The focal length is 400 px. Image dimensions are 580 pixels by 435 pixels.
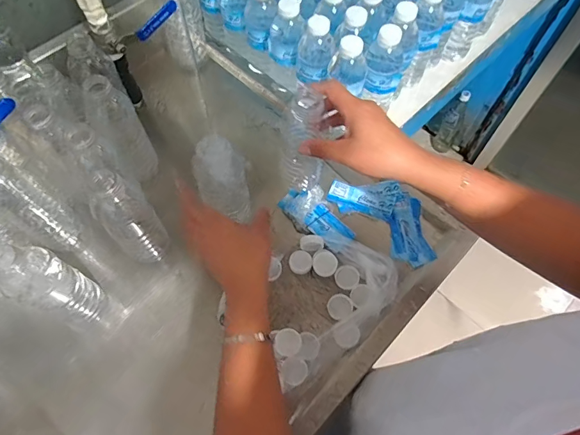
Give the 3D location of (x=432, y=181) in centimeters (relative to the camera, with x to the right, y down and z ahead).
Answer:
(13.9, -3.5, 39.6)

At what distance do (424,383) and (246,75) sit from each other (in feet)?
1.845

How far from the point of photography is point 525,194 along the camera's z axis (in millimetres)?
378

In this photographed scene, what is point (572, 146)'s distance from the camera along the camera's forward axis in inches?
76.38

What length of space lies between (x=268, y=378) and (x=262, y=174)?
32.1 cm

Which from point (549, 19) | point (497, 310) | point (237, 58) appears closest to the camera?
point (237, 58)

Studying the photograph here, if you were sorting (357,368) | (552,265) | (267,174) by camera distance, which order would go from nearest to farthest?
(552,265) → (357,368) → (267,174)

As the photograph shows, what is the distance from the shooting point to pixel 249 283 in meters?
0.415

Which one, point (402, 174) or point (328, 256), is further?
point (328, 256)

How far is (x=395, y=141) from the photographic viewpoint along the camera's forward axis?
39.3cm

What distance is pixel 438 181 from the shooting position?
0.395m

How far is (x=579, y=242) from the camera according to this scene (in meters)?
0.366

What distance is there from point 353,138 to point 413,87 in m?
0.386

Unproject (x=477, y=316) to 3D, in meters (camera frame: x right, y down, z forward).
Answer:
(0.647, 0.343, 1.394)

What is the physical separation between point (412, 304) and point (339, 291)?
92mm

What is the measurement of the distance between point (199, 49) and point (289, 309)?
463 mm

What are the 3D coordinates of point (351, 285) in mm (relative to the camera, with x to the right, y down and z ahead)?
(80, 89, 526)

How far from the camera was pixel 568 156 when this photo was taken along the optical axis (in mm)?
1943

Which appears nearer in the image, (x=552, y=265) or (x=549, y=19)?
(x=552, y=265)

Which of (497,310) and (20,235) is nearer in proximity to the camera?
(20,235)

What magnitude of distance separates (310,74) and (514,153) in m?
1.746

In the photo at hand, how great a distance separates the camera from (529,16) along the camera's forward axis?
0.902m

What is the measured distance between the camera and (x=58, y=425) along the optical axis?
1.540 feet
